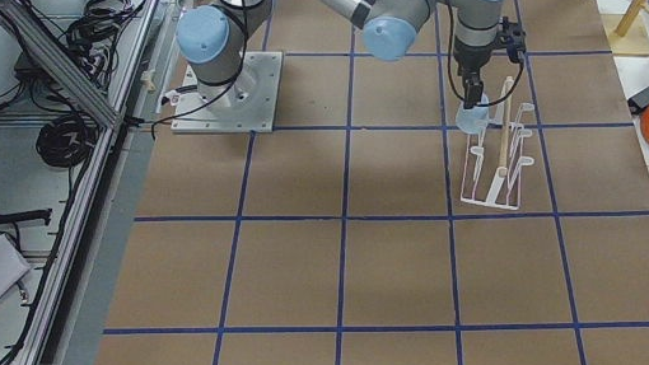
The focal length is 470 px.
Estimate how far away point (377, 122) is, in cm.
118.7
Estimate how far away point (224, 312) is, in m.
0.962
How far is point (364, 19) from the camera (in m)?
0.726
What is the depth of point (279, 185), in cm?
110.5
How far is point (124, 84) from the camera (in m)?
2.075
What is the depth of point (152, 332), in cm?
94.2
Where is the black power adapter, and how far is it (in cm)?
(634, 104), 126.0 cm
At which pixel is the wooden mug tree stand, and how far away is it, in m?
(630, 26), 1.420 m
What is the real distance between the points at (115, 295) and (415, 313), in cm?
62.9
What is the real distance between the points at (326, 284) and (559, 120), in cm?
69.3
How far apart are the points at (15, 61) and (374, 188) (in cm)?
199.6
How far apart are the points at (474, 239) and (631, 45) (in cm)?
81.8
